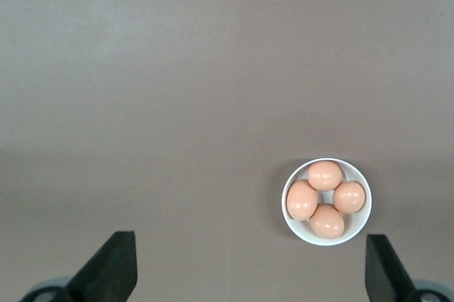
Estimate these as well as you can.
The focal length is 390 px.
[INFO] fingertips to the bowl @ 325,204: 15 in
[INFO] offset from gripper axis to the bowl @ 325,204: right 3 in / down 5 in
